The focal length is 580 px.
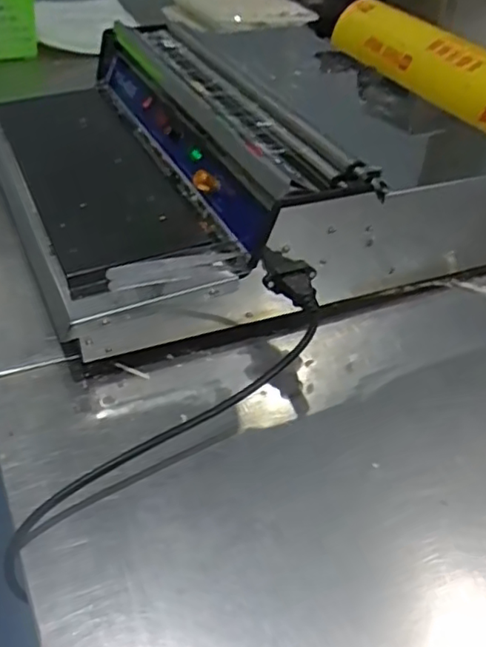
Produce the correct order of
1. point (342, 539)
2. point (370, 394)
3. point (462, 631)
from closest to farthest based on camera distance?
point (462, 631), point (342, 539), point (370, 394)

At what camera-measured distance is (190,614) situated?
330 mm

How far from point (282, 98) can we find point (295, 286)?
0.300 meters

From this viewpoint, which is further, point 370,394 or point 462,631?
point 370,394

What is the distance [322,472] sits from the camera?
1.377 feet

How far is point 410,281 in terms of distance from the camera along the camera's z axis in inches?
23.88

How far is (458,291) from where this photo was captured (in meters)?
0.611

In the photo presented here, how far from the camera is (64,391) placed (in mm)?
468

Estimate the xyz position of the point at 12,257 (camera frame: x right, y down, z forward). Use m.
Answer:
(-0.233, -0.063, 0.600)

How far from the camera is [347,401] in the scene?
1.589 feet

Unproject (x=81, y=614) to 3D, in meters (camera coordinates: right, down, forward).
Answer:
(-0.097, 0.175, 0.323)

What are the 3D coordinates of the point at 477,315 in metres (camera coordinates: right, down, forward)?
(0.221, -0.003, 0.576)

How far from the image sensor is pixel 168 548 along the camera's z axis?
36.2 cm

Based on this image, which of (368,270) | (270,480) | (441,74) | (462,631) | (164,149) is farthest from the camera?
(441,74)

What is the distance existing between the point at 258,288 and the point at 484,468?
248mm

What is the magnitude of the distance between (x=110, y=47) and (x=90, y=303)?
0.459m

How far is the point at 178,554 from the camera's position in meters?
0.360

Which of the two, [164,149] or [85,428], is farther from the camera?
[164,149]

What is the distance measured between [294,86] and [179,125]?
0.504 feet

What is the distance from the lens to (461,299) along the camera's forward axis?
598 millimetres

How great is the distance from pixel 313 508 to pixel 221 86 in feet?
1.450

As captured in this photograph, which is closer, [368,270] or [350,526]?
[350,526]

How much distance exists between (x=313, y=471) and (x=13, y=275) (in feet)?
1.165
